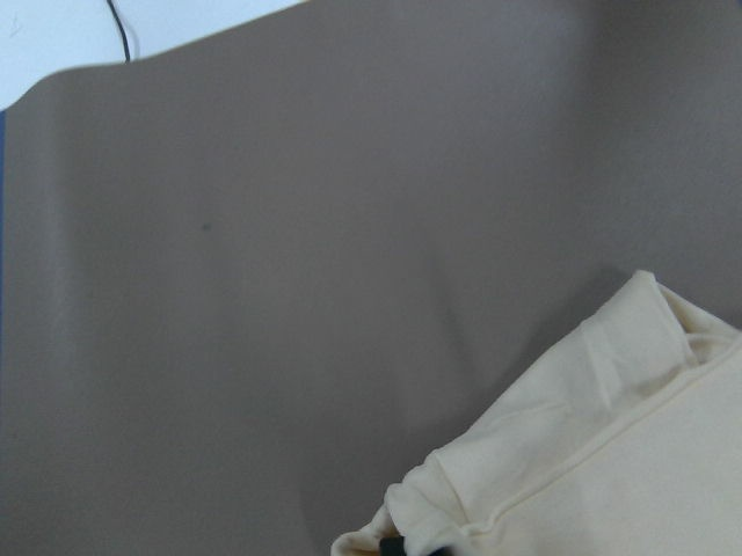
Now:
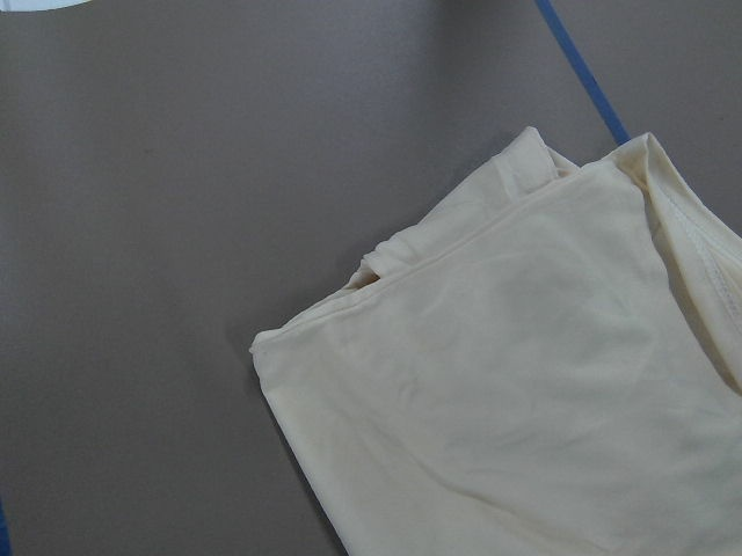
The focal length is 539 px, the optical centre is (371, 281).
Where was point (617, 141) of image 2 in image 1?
out of view
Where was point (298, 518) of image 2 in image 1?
out of view
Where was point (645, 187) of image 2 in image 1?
out of view
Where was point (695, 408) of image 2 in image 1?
out of view
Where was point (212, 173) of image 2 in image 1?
[297, 210]
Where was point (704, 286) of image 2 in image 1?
out of view
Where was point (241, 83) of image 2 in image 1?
[343, 98]
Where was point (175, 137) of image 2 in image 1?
[261, 165]
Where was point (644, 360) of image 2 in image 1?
out of view
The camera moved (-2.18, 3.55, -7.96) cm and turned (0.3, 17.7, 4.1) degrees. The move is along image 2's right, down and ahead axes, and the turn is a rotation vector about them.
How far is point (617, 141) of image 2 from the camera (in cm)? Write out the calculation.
Match in image 1: out of view, so can't triangulate
Depth: about 34.3 cm
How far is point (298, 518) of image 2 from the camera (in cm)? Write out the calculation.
Match in image 1: out of view, so can't triangulate
Depth: about 26.3 cm
